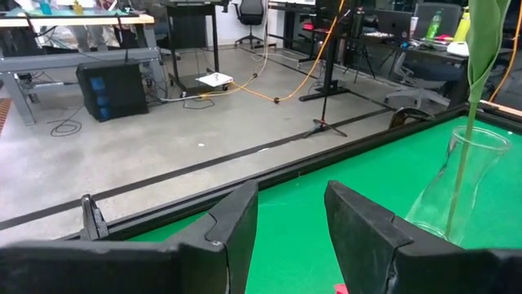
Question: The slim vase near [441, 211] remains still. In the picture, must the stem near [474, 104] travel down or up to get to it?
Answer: down

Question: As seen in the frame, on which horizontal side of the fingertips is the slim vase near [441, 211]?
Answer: right

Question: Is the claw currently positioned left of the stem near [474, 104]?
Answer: yes

